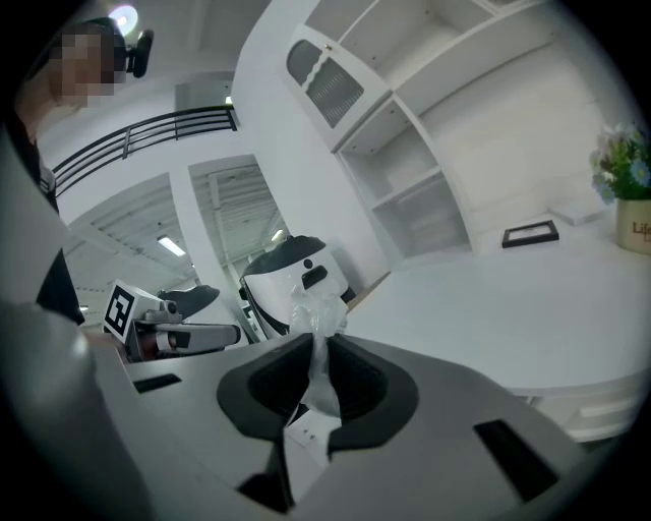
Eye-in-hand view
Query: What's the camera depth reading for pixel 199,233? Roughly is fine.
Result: approximately 117 cm
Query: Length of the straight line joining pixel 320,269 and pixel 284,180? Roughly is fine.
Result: approximately 99 cm
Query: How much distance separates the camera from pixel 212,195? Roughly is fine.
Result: approximately 199 cm
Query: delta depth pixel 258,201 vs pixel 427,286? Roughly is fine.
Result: approximately 298 cm
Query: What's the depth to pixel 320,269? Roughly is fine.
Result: approximately 84 cm
